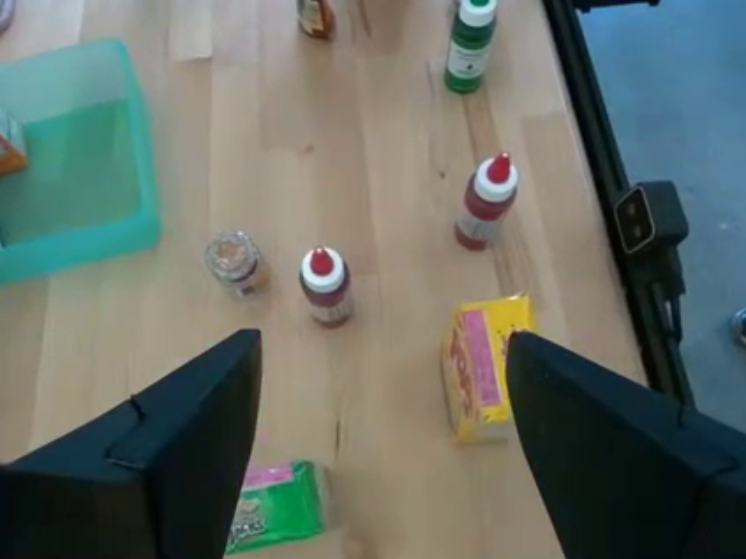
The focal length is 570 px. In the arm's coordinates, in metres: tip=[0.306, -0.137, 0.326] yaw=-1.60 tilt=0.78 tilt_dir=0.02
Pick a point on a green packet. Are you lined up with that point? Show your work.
Green packet: at (277, 506)
Where the gripper would land if it went straight down: (367, 476)
Offset right in the picture ≈ -0.047 m
Offset up in the picture ≈ -0.023 m
Picture right, in the arm's axes = (cos(yaw), sin(yaw)) = (cos(-1.60), sin(-1.60)) = (-0.029, -1.000)
Picture up, in the arm's axes = (-sin(yaw), cos(yaw)) = (1.000, -0.029)
Move = offset right × picture right + offset up × picture up = -0.047 × (-0.029, -1.000) + (-0.023) × (1.000, -0.029) = (-0.022, 0.048) m
New position = tip + move = (0.306, -0.137) + (-0.022, 0.048) = (0.284, -0.089) m
Distance to move = √((-0.022)² + 0.048²) = 0.053 m
Lined up (within 0.02 m)? 0.053 ≥ 0.02, so no
